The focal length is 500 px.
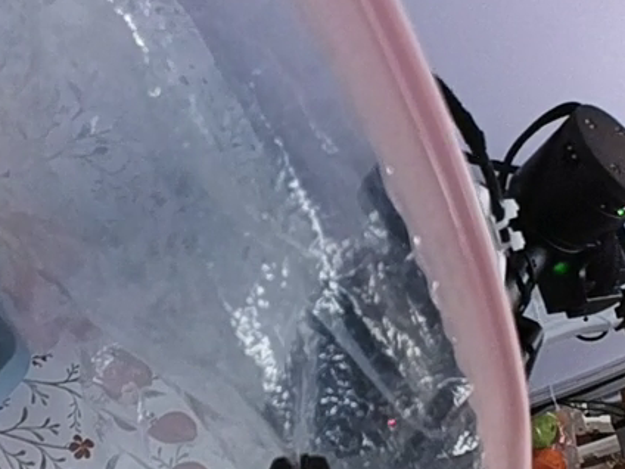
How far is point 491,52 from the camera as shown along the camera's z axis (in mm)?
625

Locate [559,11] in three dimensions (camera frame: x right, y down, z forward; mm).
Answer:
(335, -297, 576)

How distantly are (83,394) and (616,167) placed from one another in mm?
349

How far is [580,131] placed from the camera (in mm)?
206

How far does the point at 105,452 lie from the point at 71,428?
0.101ft

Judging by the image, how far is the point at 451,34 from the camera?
635 mm

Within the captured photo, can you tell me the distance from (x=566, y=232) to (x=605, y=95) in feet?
1.61

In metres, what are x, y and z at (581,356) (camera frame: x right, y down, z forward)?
(0.421, 0.192, 0.697)

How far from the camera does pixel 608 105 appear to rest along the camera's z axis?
0.59 meters

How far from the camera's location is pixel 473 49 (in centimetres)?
63.3

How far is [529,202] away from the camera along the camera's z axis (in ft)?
0.78

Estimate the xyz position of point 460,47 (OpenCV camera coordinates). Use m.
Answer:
(0.205, -0.254, 0.637)

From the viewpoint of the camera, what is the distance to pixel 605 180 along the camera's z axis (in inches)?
7.87

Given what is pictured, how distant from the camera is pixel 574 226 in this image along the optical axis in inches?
8.86

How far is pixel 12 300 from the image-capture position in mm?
289
